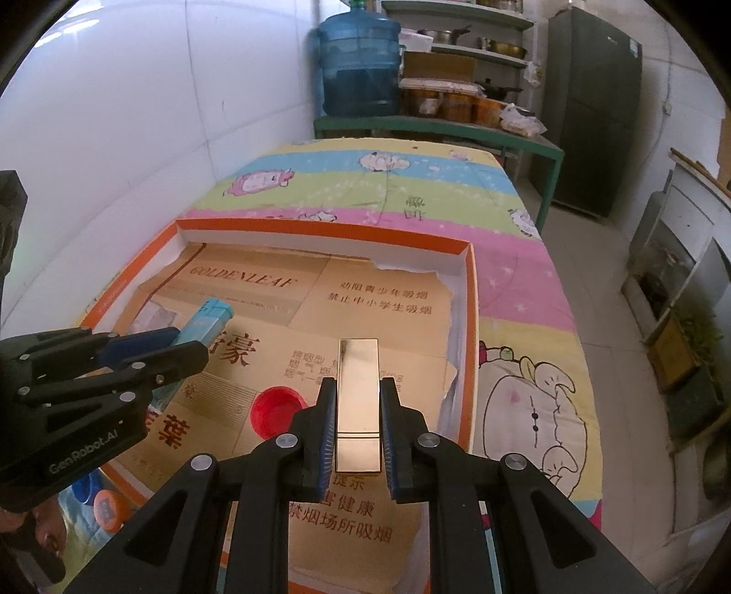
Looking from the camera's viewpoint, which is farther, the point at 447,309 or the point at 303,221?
the point at 303,221

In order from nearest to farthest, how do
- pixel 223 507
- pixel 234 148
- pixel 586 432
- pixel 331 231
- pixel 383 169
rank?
pixel 223 507
pixel 586 432
pixel 331 231
pixel 383 169
pixel 234 148

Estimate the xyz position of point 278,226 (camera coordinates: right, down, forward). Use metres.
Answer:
(-0.072, -0.075, 0.230)

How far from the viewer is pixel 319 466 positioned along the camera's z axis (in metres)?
0.067

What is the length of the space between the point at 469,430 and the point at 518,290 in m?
0.148

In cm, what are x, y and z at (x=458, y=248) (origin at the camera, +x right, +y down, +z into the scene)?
(7.3, -4.8, 19.8)

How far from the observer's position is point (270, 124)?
0.540m

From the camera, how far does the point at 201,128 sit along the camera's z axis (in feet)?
1.144

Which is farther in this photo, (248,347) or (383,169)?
(383,169)

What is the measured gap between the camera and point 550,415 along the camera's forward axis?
134 millimetres

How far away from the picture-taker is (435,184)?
347 mm

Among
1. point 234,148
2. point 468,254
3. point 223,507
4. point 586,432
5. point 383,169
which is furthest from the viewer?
point 234,148

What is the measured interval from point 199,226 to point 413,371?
25.2cm

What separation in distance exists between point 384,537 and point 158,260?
12.10 inches

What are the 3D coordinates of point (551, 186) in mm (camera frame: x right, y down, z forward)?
(627, -413, 699)

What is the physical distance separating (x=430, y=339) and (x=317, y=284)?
0.094 m

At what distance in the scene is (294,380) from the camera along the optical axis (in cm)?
15.5

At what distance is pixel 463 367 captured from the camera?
0.465 feet

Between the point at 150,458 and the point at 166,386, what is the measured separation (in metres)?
0.055

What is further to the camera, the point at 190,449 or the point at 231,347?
the point at 231,347

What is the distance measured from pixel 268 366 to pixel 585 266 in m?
1.499

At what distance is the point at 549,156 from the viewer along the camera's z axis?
623 millimetres

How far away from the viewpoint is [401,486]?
2.38 inches
